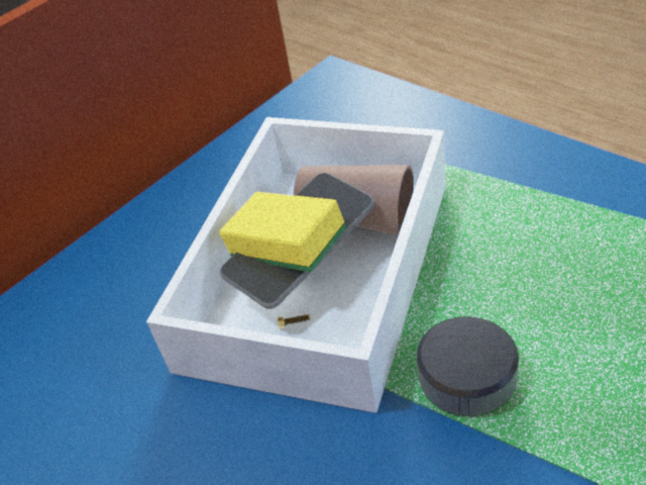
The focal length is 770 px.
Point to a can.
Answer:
(467, 366)

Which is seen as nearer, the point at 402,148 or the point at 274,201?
the point at 274,201

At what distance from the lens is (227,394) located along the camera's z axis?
0.70 meters

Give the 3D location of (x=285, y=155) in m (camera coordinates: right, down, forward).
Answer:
(-0.043, -0.100, 0.888)

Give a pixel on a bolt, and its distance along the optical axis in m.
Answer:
(292, 320), 0.735 m

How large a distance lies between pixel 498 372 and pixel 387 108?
1.469 ft

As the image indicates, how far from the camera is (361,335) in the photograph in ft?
2.37

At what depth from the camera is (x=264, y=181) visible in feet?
2.83

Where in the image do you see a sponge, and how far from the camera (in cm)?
(285, 229), 70.2 cm

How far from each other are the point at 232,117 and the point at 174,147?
111mm

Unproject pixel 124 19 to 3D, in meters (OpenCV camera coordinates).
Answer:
(-0.240, -0.270, 0.938)

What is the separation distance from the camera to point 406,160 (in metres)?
0.84

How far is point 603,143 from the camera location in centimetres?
196.3

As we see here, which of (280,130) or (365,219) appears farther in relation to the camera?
(280,130)

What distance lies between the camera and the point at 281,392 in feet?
2.26

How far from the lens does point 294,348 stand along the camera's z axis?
0.63m

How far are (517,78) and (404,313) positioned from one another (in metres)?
1.66

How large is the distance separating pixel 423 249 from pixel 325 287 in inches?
4.16

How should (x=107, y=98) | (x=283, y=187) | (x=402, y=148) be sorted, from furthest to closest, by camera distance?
(x=107, y=98), (x=283, y=187), (x=402, y=148)

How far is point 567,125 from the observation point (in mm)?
2034
